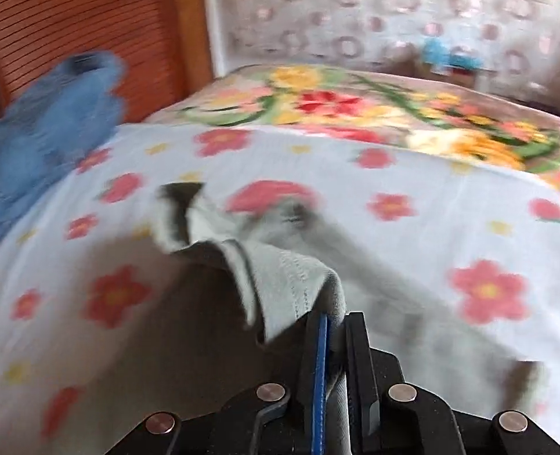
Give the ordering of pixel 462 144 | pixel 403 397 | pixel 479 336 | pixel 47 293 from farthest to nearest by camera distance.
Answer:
pixel 462 144, pixel 47 293, pixel 479 336, pixel 403 397

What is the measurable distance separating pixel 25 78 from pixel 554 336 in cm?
107.7

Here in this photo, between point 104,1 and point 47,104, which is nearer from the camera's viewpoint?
point 47,104

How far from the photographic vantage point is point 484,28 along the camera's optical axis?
1.44 m

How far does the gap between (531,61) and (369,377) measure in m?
1.97

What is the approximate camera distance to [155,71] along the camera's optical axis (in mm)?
1149

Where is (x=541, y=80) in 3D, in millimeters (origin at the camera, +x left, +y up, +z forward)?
(-1255, 755, 1424)

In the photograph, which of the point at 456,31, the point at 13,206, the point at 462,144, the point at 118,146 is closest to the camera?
the point at 13,206

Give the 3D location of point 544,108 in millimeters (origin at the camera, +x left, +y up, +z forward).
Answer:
(-1253, 605, 1428)

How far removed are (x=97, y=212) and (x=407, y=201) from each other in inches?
10.97

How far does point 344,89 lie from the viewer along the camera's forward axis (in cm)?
115.9

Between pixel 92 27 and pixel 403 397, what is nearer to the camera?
pixel 403 397

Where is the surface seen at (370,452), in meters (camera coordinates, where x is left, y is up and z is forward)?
(-0.017, -0.045, 0.064)

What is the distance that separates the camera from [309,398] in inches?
3.05

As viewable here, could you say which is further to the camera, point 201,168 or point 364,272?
point 201,168

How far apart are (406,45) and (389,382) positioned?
1957 millimetres

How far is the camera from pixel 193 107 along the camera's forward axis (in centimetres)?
109.9

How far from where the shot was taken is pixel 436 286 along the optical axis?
0.23 meters

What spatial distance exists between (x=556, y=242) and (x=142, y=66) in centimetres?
120.4

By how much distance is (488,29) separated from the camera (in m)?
1.43

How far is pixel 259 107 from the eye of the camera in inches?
42.24

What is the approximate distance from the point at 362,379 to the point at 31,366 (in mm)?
230

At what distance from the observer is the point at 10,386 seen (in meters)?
0.19
